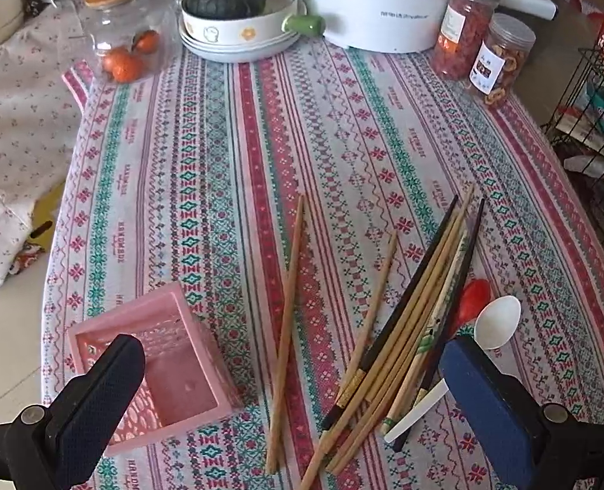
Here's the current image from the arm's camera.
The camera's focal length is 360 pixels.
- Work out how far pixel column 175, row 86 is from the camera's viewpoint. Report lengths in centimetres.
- The distance from the camera to pixel column 175, row 86 is 40.0 centimetres.
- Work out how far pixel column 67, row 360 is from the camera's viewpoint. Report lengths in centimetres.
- The distance from the camera to pixel column 67, row 360 is 25.4 centimetres.
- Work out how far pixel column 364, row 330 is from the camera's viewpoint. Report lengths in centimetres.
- The distance from the camera to pixel column 364, row 330 is 27.4 centimetres.
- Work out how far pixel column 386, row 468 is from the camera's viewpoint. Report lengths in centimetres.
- The distance from the camera to pixel column 386, row 468 is 22.8 centimetres.
